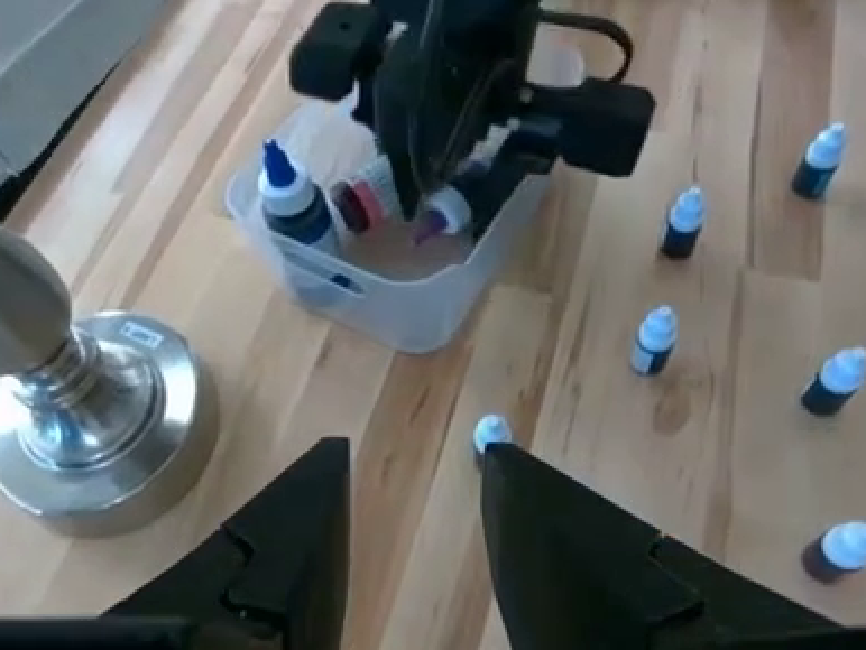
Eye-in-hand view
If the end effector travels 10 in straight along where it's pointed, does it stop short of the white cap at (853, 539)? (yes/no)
No.

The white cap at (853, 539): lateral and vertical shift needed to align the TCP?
7.8 in to the right and 4.8 in down.

